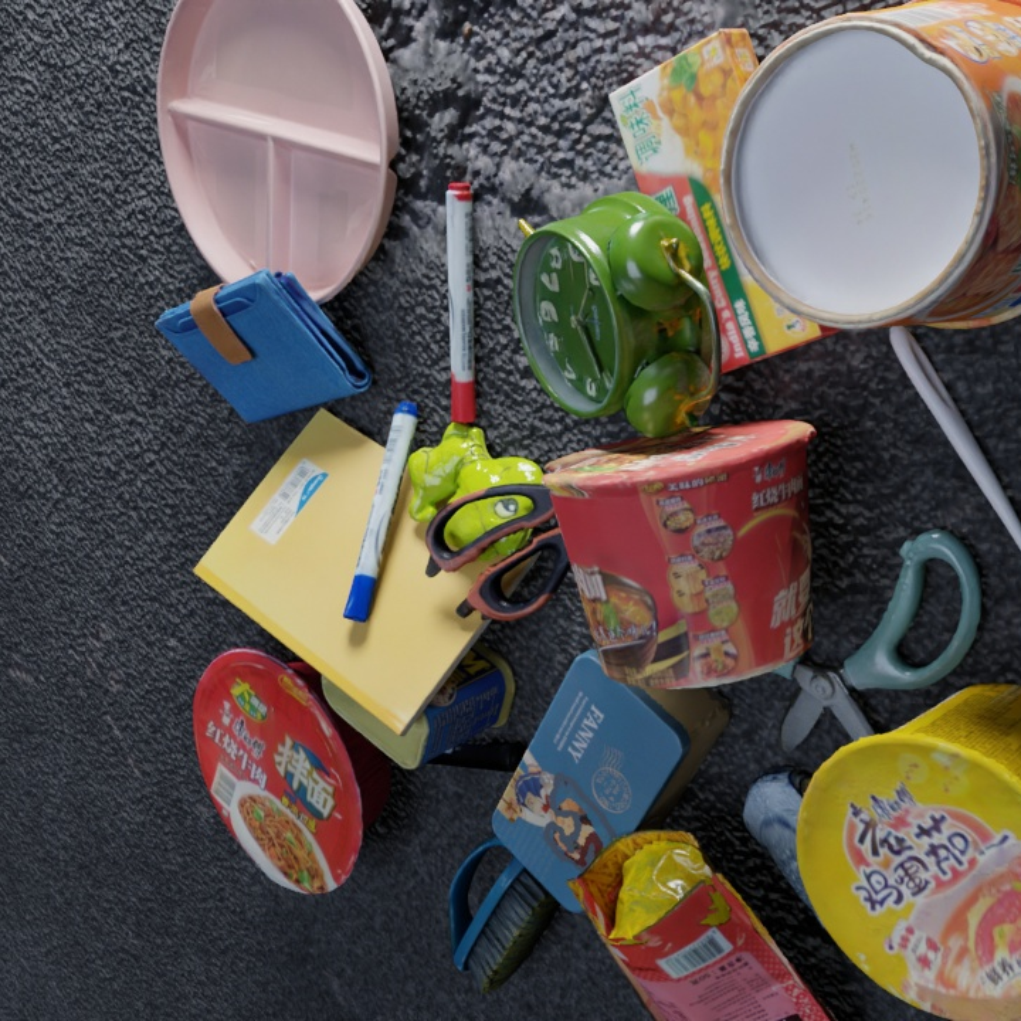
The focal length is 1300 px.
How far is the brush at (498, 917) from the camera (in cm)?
88.7
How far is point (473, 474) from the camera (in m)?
0.80
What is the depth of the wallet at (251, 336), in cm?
88.3
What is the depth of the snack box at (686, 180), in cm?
65.8
